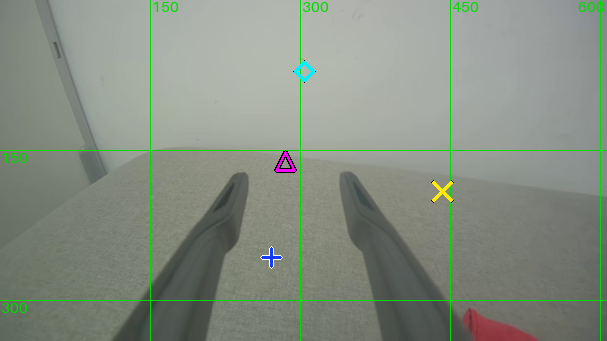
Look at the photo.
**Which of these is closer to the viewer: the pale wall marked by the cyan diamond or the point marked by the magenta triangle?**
That would be the point marked by the magenta triangle.

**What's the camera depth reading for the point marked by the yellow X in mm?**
It's about 367 mm away.

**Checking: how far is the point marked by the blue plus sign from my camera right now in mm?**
Approximately 234 mm.

